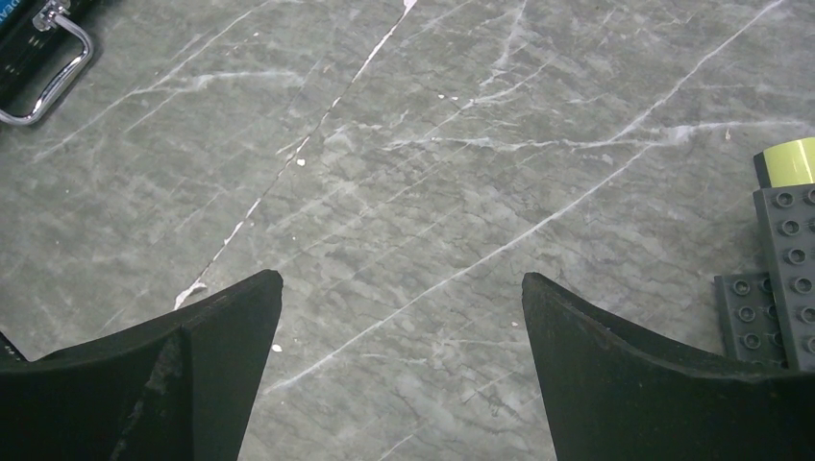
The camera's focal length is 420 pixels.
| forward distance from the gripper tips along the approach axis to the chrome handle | 277 mm. |
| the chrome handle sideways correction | Left by 302 mm. |
